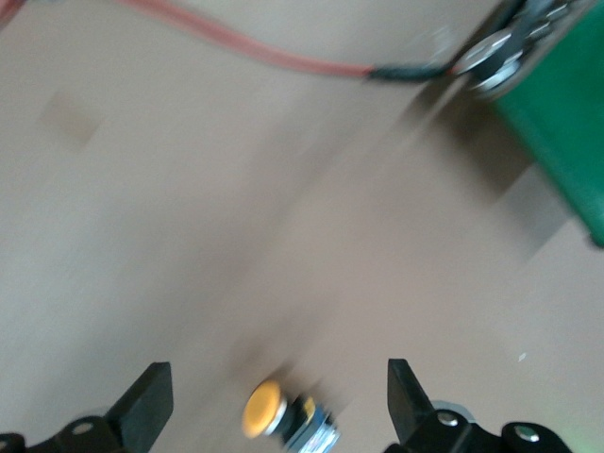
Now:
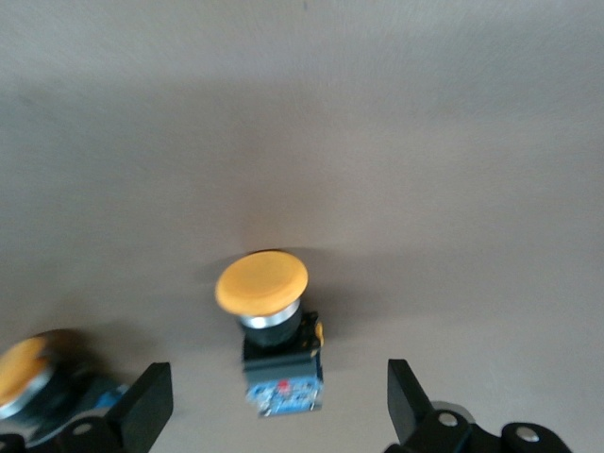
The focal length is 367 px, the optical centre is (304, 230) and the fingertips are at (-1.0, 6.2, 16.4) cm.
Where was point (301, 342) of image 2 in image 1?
[300, 419]
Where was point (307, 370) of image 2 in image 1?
[313, 428]
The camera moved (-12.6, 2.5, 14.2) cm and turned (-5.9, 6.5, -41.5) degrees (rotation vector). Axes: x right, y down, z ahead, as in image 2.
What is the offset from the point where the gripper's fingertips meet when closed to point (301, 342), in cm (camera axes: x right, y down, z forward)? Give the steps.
Match in image 1: (300, 419)
Lens distortion: small
Corrected for the turn = (300, 419) rotated by (5.9, -6.5, 41.5) degrees = (153, 318)
Shift in x = 153 - 301 = -148 px
Pixels from centre = 153 - 304 = -151 px
Depth = (focal length * move right - pixels from centre * move ahead) / shift = (367 * (-12.6) - (-151) * 14.2) / (-148) = (-4624.2 - (-2144.2)) / (-148) = -2480 / (-148) = 16.8 cm
Right of the camera = (x - centre x) * depth / focal length = (301 - 304) * 16.8 / 367 = -0.1 cm
Down from the camera = (y - centre y) * depth / focal length = (342 - 230) * 16.8 / 367 = 5.1 cm
From the fingertips = (right, down, depth) - fingertips = (-0.1, 5.1, 16.8) - (-1.0, 6.2, 16.4) = (0.9, -1.1, 0.4) cm
Would the fingertips close on that exact spot? maybe
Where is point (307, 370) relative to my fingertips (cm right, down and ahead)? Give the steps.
Match in image 1: (313, 428)
Lens distortion: small
Corrected for the turn = (313, 428) rotated by (5.9, -6.5, 41.5) degrees = (157, 332)
Shift in x = 157 - 307 = -150 px
Pixels from centre = 157 - 304 = -147 px
Depth = (focal length * move right - pixels from centre * move ahead) / shift = (367 * (-12.6) - (-147) * 14.2) / (-150) = (-4624.2 - (-2087.4)) / (-150) = -2536.8 / (-150) = 16.9 cm
Right of the camera = (x - centre x) * depth / focal length = (307 - 304) * 16.9 / 367 = 0.1 cm
Down from the camera = (y - centre y) * depth / focal length = (370 - 230) * 16.9 / 367 = 6.4 cm
From the fingertips = (right, down, depth) - fingertips = (0.1, 6.4, 16.9) - (-1.0, 6.2, 16.4) = (1.1, 0.2, 0.5) cm
Would the fingertips close on that exact spot? yes
